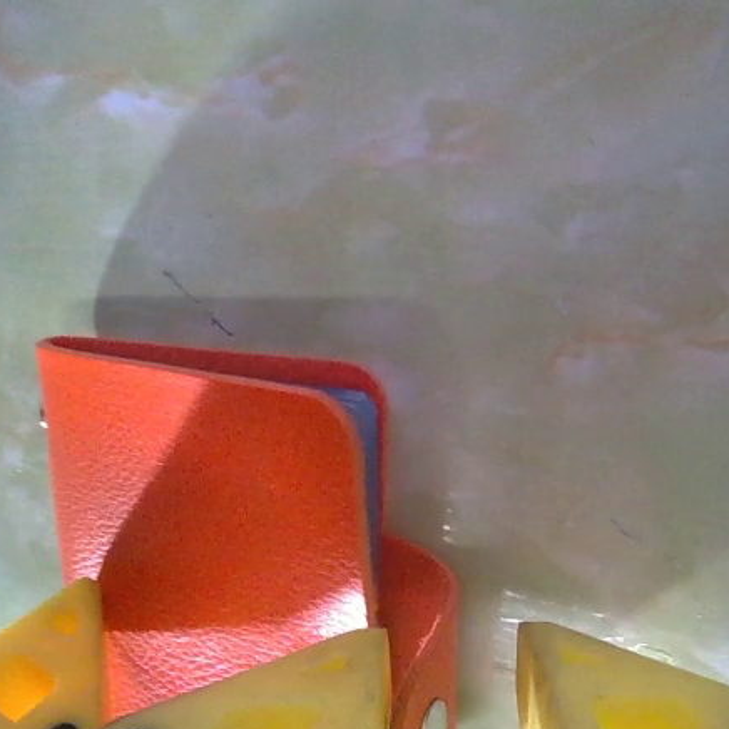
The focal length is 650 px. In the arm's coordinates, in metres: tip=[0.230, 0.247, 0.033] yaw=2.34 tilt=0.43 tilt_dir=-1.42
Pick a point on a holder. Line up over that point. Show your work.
Holder: at (211, 502)
Spot straight below the gripper: (495, 590)
Error right in the picture ≈ -0.045 m
Error up in the picture ≈ 0.017 m
Picture right, in the arm's axes = (cos(yaw), sin(yaw)) = (cos(2.34), sin(2.34)) = (-0.696, 0.718)
Picture up, in the arm's axes = (-sin(yaw), cos(yaw)) = (-0.718, -0.696)
Move = error right × picture right + error up × picture up = -0.045 × (-0.696, 0.718) + 0.017 × (-0.718, -0.696) = (0.019, -0.044) m
New position = tip + move = (0.230, 0.247) + (0.019, -0.044) = (0.249, 0.203) m
Length of the move = √(0.019² + (-0.044)²) = 0.048 m
Lined up before moving (within 0.02 m)? 0.048 ≥ 0.02, so no
